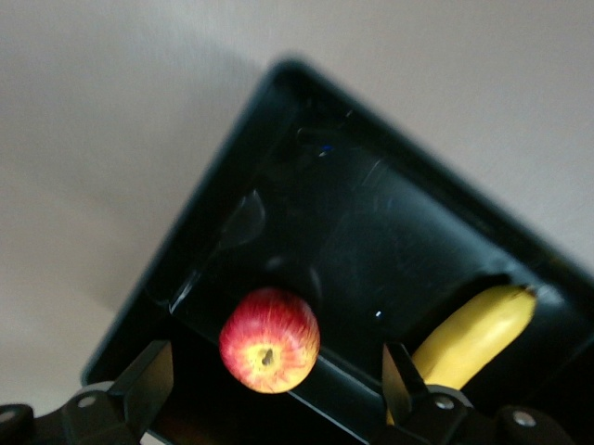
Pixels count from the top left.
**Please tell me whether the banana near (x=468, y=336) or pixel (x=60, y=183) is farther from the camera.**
pixel (x=60, y=183)

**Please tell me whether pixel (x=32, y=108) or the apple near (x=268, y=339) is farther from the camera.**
pixel (x=32, y=108)

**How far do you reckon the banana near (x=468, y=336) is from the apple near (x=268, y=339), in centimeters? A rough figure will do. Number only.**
15

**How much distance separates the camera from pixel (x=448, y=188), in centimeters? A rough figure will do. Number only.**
24

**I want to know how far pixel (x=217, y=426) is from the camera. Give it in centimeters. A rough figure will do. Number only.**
27

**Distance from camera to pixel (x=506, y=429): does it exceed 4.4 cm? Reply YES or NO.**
YES.

